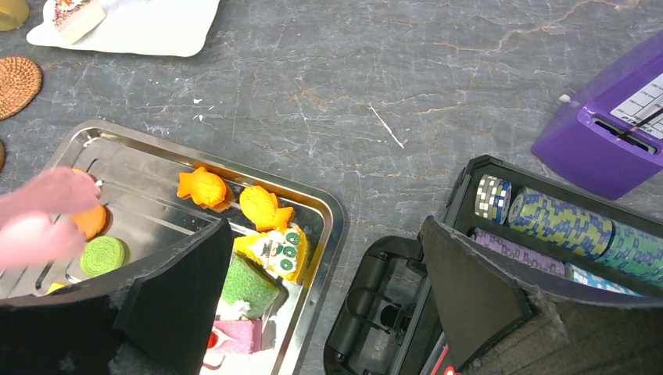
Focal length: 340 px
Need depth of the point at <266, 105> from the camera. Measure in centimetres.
about 40.3 centimetres
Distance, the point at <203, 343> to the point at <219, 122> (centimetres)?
about 32.6 centimetres
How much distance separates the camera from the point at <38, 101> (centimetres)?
about 43.1 centimetres
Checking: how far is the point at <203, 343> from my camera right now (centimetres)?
about 11.5 centimetres
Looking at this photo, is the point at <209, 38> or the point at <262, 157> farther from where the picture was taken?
the point at <209, 38>
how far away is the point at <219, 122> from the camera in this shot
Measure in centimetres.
about 40.0 centimetres
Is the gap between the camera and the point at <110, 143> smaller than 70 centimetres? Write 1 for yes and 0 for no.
1
